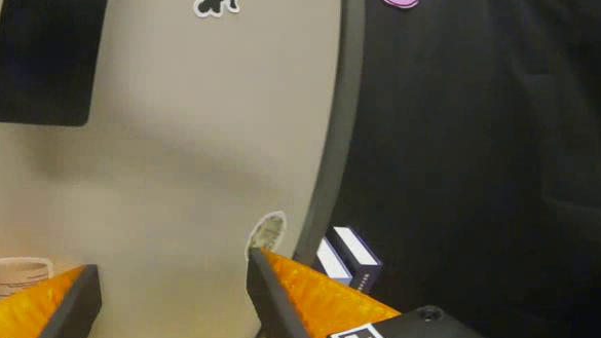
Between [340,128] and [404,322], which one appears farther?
[340,128]

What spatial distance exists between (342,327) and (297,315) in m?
0.017

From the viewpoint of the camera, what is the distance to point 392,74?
2.610ft

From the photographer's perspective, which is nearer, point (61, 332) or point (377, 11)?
point (61, 332)

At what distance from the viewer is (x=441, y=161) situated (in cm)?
86.4

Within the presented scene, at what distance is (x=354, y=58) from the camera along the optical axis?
26.6 centimetres

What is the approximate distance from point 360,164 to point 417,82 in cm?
28.3

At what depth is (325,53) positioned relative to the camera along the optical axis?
25.0cm

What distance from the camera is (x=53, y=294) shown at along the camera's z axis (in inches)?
3.76

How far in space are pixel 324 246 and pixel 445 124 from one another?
53.4 cm

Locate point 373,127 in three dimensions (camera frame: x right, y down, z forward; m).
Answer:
(0.187, -0.106, 0.811)

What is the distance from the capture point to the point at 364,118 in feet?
2.631

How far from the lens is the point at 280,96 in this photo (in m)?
0.226

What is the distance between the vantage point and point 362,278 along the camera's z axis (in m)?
0.463

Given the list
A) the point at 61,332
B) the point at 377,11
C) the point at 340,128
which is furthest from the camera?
the point at 377,11

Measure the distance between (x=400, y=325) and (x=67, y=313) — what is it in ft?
0.364

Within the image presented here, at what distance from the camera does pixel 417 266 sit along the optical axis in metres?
0.923

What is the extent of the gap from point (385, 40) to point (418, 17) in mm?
143

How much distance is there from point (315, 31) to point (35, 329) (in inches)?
10.37

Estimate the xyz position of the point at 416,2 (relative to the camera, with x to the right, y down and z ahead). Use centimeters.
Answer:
(37.0, -47.2, 77.6)

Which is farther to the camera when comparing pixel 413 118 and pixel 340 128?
pixel 413 118

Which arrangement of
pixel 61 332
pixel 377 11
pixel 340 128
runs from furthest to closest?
1. pixel 377 11
2. pixel 340 128
3. pixel 61 332

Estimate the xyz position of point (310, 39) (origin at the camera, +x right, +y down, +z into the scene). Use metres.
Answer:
(0.014, -0.107, 0.234)
